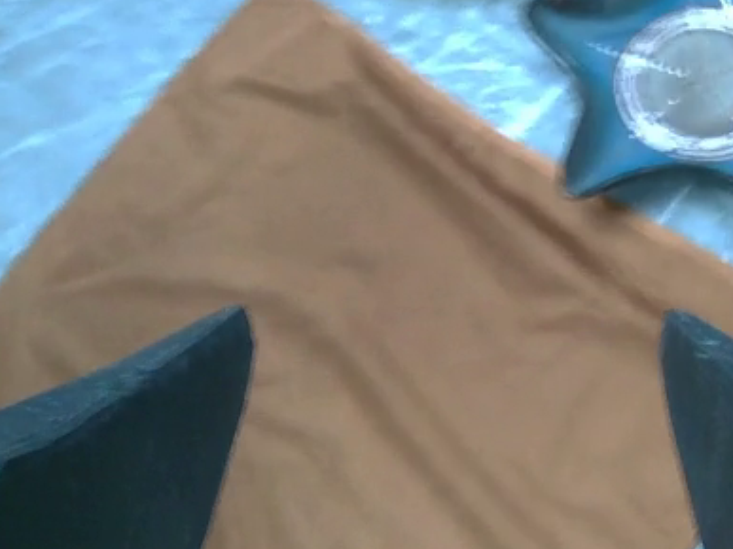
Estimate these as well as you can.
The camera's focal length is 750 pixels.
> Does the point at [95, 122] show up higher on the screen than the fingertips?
yes
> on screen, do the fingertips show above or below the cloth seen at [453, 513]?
above
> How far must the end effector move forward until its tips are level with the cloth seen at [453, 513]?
2.7 in
